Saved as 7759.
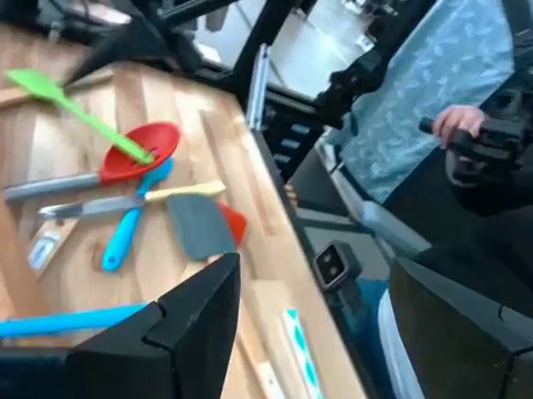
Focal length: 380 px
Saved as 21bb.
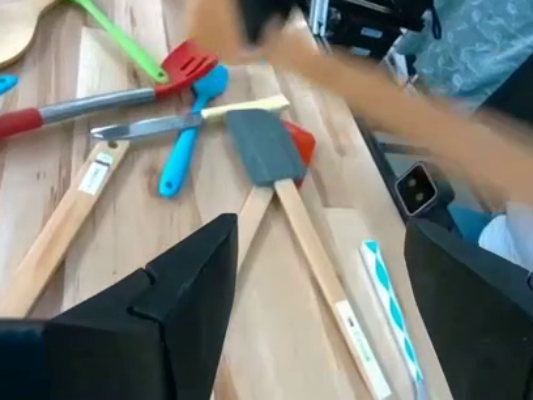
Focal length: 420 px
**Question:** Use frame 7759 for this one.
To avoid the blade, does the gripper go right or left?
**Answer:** Right

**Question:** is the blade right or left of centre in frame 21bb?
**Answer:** Left

